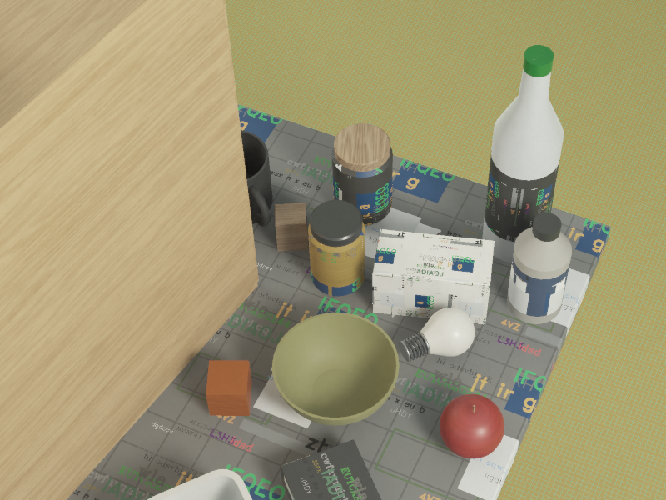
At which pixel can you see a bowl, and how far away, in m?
[335, 368], 1.450 m

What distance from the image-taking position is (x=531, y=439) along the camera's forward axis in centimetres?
217.9

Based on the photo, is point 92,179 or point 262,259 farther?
point 262,259

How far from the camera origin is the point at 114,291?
4.109ft

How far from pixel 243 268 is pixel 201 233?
0.135 metres

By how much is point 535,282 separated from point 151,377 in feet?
1.412

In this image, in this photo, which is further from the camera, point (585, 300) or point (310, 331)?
point (585, 300)

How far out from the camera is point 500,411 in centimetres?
141.6

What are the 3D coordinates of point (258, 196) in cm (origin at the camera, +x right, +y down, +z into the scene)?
(-8.7, -6.3, 152.0)

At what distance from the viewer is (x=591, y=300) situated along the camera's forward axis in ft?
7.706

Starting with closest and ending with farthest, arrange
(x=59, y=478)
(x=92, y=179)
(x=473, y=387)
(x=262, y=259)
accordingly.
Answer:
(x=92, y=179) < (x=59, y=478) < (x=473, y=387) < (x=262, y=259)

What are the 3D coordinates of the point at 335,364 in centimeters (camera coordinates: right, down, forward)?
(0.2, 12.8, 145.2)

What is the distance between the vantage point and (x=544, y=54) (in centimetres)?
132.3

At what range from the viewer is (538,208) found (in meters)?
1.464

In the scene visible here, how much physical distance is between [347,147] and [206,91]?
0.310m

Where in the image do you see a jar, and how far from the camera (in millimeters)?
(336,247), 1442 millimeters

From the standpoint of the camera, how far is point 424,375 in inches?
56.95

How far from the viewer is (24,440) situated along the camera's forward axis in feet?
4.058

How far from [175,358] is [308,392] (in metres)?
0.152
